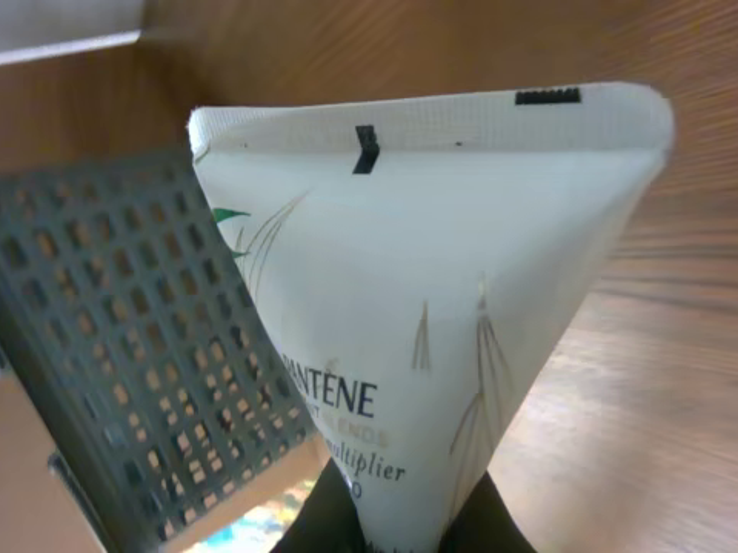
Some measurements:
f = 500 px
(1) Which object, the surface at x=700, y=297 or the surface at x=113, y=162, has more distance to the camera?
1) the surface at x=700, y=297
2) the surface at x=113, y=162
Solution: 2) the surface at x=113, y=162
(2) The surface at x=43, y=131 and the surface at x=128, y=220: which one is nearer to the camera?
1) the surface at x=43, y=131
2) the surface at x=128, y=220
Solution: 2) the surface at x=128, y=220
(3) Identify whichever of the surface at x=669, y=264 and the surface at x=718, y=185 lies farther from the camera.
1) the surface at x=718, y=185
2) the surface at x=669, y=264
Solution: 2) the surface at x=669, y=264
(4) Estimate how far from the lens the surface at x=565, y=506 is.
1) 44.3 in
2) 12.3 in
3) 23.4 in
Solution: 2) 12.3 in
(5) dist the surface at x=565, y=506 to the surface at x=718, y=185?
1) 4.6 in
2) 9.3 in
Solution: 2) 9.3 in
